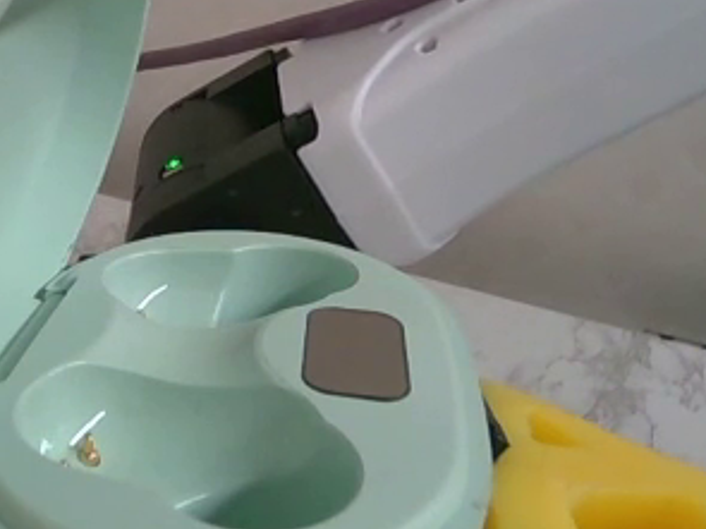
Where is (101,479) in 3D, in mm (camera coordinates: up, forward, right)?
(-16, 71, -19)

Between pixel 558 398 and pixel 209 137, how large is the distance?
16.78 inches

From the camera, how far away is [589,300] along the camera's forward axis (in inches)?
31.18

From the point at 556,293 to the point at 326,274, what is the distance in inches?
27.79

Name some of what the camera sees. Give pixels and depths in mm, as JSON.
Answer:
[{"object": "pale green case", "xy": [233, 503], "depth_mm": 82}]

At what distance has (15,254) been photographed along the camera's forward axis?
10.1 cm

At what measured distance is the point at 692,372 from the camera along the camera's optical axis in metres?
0.683

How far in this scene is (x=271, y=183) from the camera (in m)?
0.246

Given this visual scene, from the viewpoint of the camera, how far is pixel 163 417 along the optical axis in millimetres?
83

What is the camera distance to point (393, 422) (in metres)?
0.080

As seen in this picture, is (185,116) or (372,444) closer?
(372,444)

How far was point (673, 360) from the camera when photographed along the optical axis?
0.693m

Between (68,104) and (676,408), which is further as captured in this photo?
(676,408)

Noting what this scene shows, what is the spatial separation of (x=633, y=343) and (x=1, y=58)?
0.655m

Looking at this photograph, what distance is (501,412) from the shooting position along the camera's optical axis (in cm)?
9.3

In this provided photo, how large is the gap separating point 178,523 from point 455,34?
197mm

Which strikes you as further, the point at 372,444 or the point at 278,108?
the point at 278,108

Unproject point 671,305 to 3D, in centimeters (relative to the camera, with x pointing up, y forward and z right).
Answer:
(-2.9, 77.9, 24.3)
